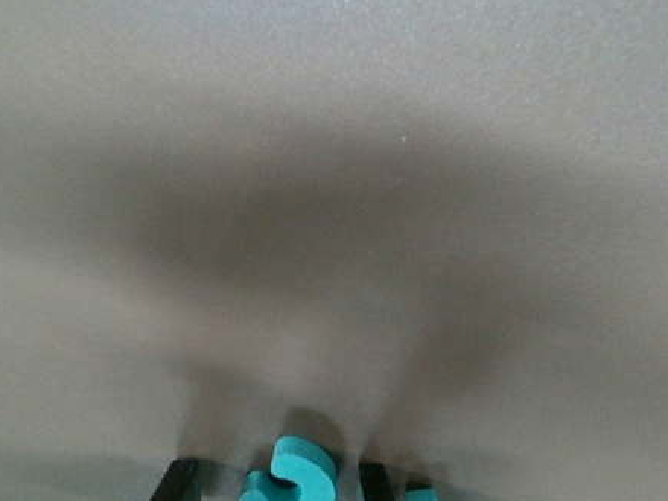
- the spot at 245,229 depth value (meters): 0.13
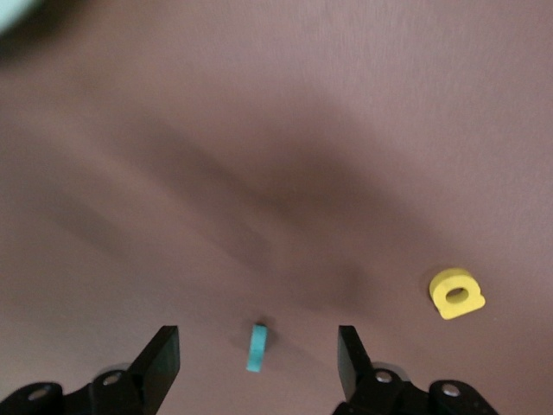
- the spot at 142,99 depth value (meters): 0.17
